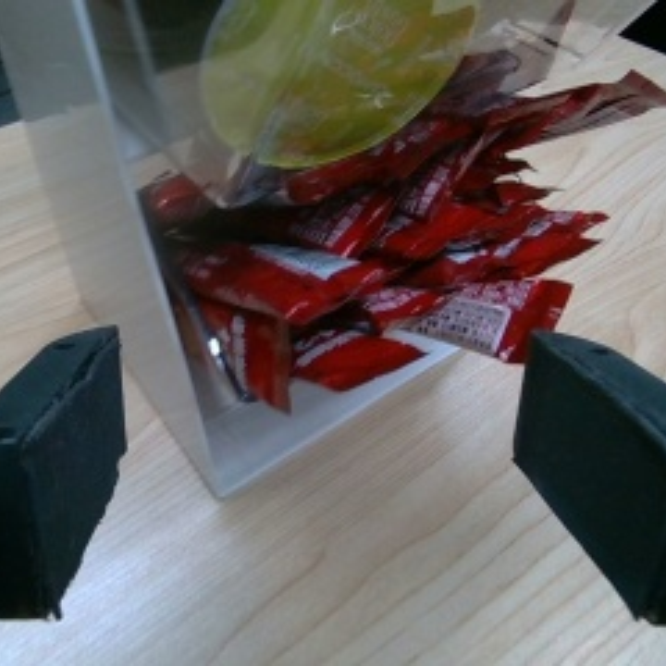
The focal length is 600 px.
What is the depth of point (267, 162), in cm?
12.7
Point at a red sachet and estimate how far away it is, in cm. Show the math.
Pixel: (339, 356)
Opposite edges: (295, 360), (409, 360)
Apparent size = 409 - 295 = 114 px
Actual size: about 2.8 cm
Depth = focal length * actual size / apparent size = 600 * 2.8 / 114 = 14.7 cm
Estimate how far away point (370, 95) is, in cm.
11.9
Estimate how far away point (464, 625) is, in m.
0.196
